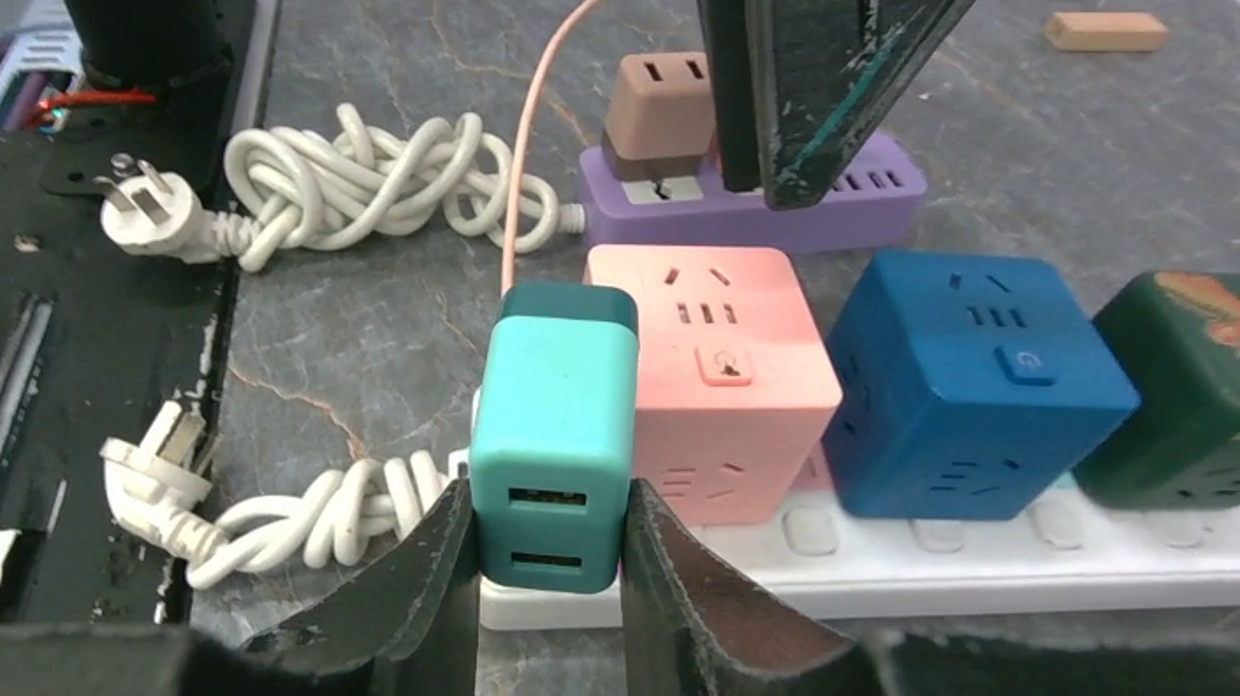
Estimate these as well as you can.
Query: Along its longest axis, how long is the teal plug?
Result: 5.6 cm
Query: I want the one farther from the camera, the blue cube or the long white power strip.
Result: the long white power strip
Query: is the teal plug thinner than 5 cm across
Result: yes
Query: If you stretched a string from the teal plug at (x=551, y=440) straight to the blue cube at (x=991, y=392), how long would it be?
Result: 13.5 cm
